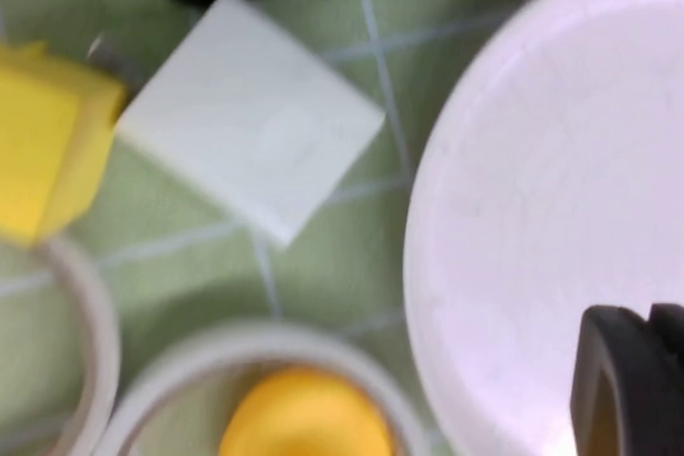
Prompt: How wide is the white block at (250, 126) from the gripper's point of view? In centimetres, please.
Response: 5.9 centimetres.

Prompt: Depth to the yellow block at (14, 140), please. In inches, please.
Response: 7.1 inches.

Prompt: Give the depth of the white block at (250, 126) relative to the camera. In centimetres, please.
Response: 21.7 centimetres.

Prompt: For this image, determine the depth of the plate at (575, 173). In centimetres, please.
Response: 25.6 centimetres.

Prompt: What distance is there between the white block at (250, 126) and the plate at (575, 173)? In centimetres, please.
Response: 11.1 centimetres.

